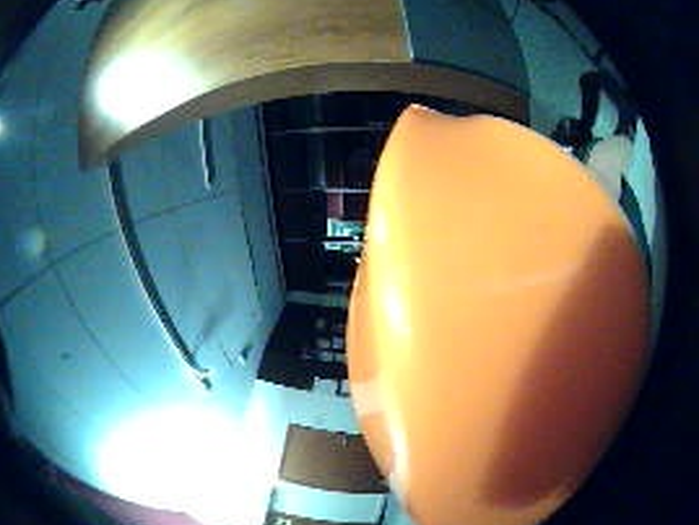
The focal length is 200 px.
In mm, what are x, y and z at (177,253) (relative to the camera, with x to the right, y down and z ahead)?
(-1681, -71, 1552)

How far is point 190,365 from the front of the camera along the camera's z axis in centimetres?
167.2

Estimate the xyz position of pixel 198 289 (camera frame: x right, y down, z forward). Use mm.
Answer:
(-1665, 330, 1861)

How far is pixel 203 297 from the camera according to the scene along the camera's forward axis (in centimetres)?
194.8

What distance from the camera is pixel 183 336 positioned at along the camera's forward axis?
1.618 metres

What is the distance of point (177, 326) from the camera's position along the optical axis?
1557mm

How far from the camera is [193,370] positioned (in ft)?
5.523

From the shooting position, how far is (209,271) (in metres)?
2.023

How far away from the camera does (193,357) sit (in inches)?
68.17

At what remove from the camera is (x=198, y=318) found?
1863mm

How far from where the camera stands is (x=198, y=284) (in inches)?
73.37

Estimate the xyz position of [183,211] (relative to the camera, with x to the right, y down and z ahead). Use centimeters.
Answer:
(-166.0, -50.3, 156.6)
